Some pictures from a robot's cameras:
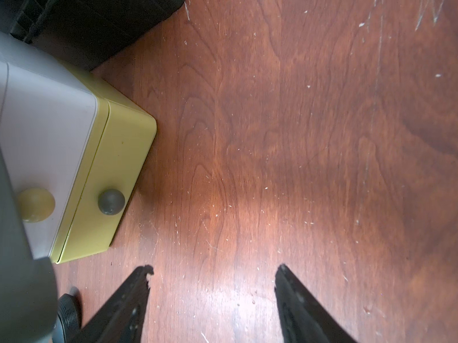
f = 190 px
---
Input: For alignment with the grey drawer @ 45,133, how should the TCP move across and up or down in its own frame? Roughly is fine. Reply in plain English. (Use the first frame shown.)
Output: About 0.14 m to the left and 0.04 m up.
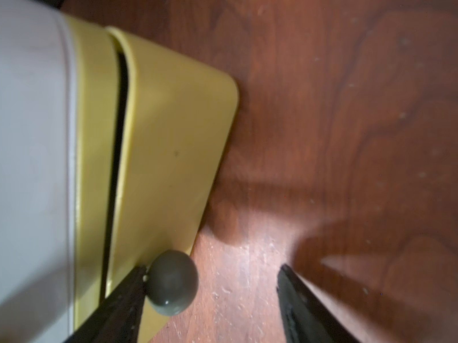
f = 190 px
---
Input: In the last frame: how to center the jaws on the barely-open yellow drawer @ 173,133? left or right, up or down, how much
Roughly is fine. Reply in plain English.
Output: 0.02 m to the left and 0.07 m up.
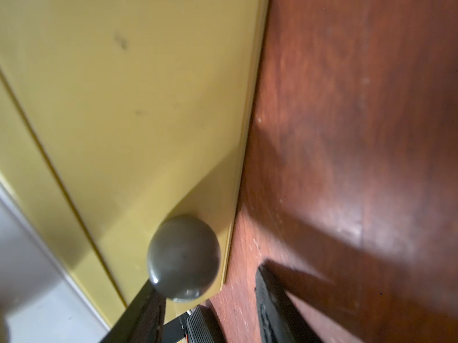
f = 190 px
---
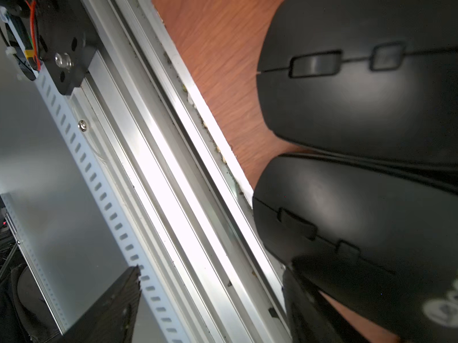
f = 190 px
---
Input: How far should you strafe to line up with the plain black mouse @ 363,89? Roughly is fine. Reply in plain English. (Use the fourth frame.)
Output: About 0.04 m to the right, I think.
